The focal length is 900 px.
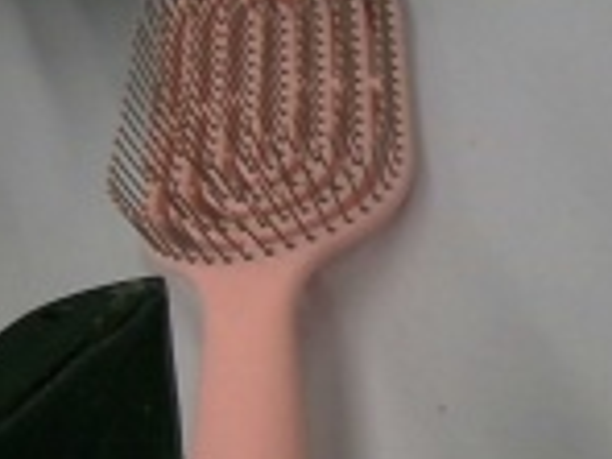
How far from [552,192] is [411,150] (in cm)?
3.8

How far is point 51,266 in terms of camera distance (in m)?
0.258

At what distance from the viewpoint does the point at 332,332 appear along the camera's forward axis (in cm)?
21.9

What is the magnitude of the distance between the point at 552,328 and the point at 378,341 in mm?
41

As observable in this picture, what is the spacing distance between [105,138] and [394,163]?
3.63 inches

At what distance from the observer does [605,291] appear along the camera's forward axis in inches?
7.86

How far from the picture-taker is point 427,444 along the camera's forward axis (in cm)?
19.5

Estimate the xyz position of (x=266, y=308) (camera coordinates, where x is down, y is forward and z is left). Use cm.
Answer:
(1.7, 20.2, 0.7)

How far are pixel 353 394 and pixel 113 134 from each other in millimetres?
115

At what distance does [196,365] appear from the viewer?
226mm

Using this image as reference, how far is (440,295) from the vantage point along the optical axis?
0.214 m

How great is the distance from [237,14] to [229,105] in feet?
0.109

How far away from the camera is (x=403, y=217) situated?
22.9 cm

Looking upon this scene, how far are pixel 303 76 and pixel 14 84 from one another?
101 mm

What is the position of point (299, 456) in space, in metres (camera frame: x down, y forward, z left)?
(0.045, 0.184, 0.001)

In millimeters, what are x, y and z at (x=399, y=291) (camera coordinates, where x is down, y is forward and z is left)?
(15, 218, -23)

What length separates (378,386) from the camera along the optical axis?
0.207 metres

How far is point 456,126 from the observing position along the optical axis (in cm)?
24.0
